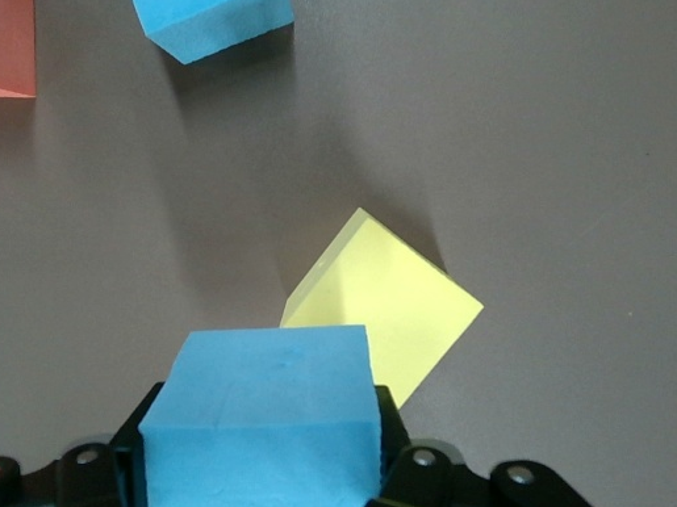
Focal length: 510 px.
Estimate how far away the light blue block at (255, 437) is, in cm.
12.2
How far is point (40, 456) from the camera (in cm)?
28.9
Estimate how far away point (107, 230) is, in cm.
27.0
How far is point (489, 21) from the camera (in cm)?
24.9
